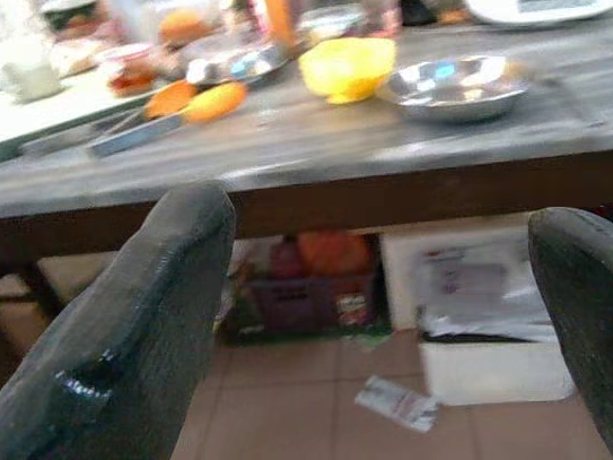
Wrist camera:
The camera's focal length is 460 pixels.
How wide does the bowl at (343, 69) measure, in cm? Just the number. 10.6
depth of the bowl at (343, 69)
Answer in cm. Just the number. 51.2
